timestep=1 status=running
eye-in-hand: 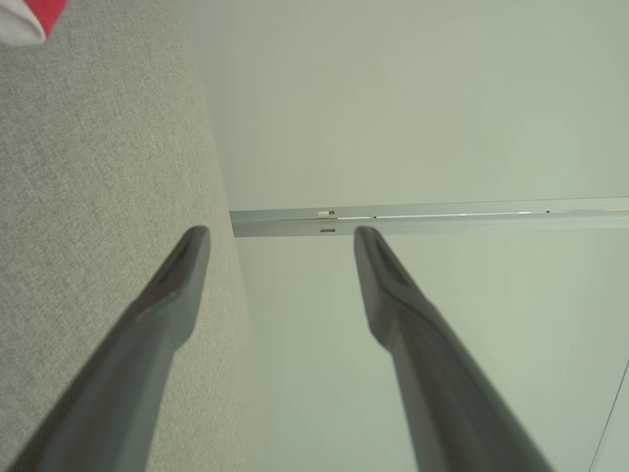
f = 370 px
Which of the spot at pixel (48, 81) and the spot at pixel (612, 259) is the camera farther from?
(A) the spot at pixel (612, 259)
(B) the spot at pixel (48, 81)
A

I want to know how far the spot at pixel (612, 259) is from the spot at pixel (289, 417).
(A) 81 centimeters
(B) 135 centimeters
A

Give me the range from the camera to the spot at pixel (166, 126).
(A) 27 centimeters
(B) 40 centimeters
A

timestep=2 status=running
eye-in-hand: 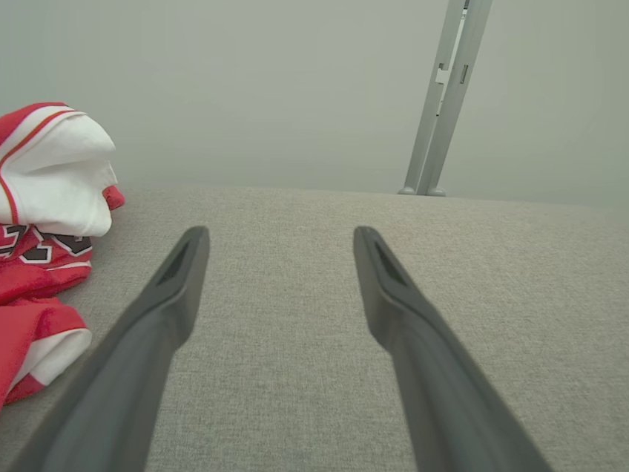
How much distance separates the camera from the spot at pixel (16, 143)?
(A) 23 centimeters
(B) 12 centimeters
A

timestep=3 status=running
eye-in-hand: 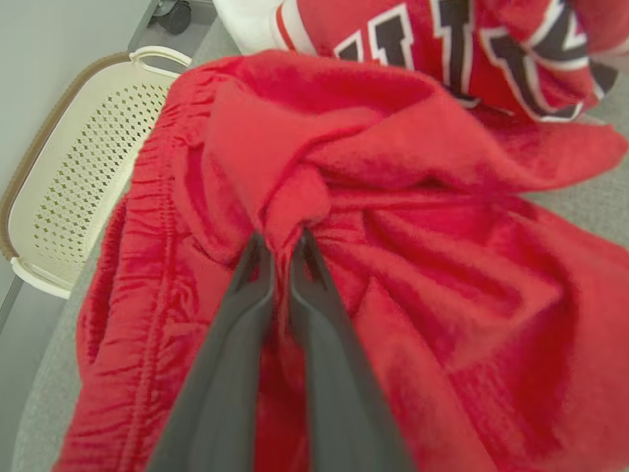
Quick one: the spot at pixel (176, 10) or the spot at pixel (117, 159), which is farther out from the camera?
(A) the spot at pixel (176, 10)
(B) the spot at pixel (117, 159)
A

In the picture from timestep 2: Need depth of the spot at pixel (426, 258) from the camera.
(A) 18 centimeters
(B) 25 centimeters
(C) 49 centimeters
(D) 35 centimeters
D

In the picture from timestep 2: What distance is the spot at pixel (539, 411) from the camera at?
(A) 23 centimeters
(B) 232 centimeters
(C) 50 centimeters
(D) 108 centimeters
A

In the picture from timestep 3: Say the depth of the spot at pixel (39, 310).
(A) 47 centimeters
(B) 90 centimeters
A

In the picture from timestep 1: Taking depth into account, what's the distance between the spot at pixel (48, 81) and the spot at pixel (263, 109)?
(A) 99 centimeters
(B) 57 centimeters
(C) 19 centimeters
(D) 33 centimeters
B

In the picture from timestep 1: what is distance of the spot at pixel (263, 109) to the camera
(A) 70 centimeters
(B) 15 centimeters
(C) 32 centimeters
A

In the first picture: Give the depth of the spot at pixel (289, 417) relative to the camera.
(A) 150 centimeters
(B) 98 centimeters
B

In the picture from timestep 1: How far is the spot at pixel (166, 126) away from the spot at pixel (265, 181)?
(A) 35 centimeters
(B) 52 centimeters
B

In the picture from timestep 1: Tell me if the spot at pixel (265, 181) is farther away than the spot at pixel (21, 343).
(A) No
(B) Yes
B

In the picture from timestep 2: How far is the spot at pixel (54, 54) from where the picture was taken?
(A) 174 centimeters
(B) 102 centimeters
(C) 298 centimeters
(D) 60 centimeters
D

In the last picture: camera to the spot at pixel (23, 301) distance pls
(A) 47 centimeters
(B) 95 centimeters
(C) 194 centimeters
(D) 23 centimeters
A

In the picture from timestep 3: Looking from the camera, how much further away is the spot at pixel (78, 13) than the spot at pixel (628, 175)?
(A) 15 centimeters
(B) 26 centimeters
B

